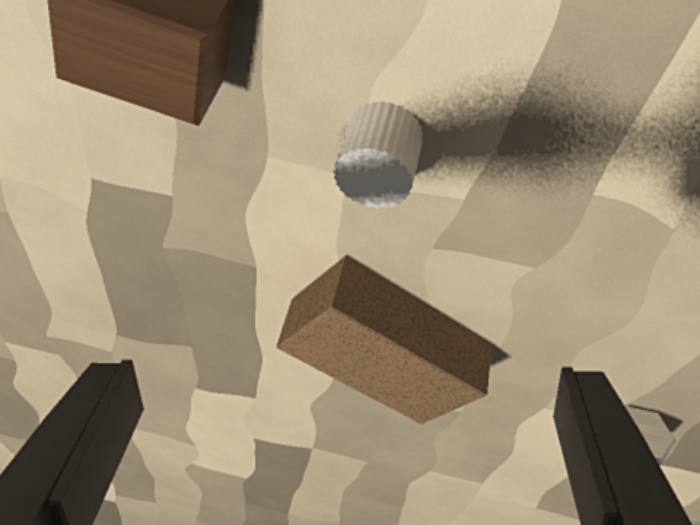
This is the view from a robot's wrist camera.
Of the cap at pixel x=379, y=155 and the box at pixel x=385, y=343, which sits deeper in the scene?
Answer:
box
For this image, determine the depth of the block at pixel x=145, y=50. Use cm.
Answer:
18.3
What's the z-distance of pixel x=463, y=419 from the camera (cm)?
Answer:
35.1
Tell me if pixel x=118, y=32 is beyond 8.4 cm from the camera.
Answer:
yep
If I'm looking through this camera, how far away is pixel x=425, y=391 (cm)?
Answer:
28.6
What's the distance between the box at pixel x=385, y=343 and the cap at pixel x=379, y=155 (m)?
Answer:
0.089
